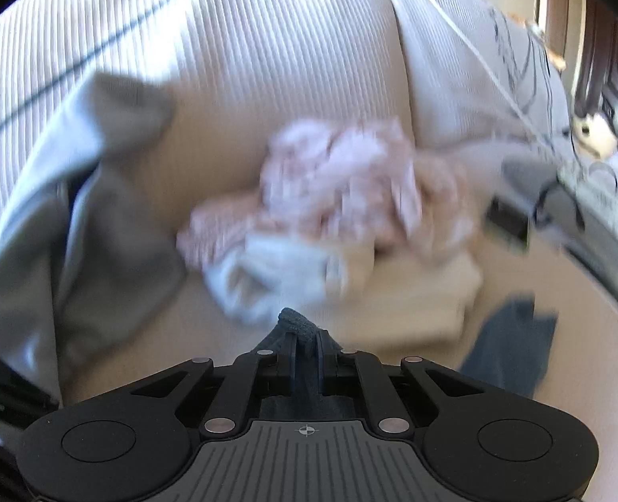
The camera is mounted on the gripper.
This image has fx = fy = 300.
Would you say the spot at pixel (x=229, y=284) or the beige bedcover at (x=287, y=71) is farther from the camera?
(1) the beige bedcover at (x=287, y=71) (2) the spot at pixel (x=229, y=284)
(1)
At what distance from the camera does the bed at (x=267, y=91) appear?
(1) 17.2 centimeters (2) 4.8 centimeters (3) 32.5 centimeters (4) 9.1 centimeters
(3)
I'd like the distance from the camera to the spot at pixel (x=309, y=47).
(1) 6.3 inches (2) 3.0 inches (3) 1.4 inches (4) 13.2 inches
(4)
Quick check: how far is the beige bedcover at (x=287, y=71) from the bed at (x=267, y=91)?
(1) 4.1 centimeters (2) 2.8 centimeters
(1)
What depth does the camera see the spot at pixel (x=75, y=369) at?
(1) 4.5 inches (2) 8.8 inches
(2)
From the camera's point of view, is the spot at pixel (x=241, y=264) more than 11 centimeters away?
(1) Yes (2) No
(1)
